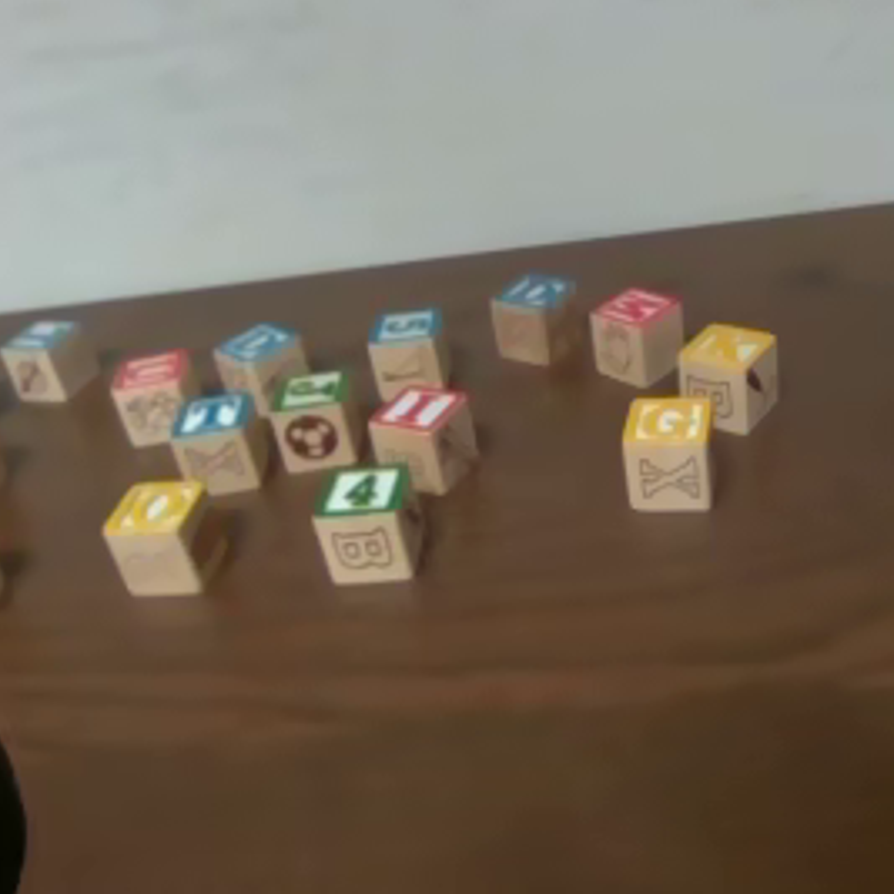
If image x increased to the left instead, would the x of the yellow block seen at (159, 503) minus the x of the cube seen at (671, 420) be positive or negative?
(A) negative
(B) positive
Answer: B
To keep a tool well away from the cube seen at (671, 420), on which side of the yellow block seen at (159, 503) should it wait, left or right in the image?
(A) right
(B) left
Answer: B
